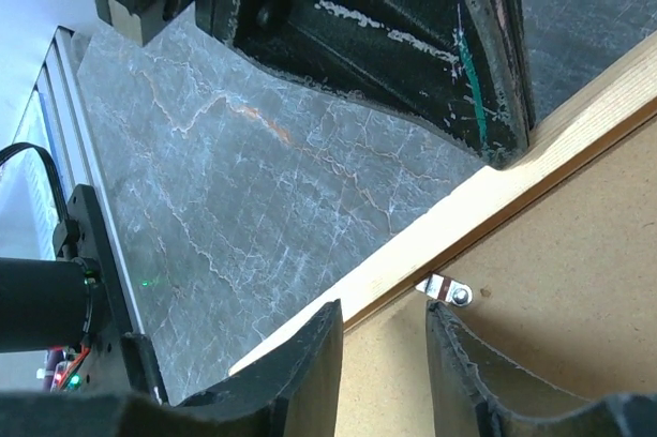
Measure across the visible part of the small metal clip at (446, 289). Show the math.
Real size ≈ 1.8 cm
Edges: (422, 281), (472, 298)
Apparent size = √((472 - 422)² + (298 - 281)²) = 53 px
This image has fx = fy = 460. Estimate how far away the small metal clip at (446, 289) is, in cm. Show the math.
Distance = focal length · real size / apparent size = 460 · 1.8 / 53 = 15.6 cm
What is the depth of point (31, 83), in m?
0.496
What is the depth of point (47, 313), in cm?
29.5
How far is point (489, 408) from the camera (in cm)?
6.6
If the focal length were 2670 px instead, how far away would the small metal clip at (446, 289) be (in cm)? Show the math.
Distance = focal length · real size / apparent size = 2670 · 1.8 / 53 = 90.7 cm
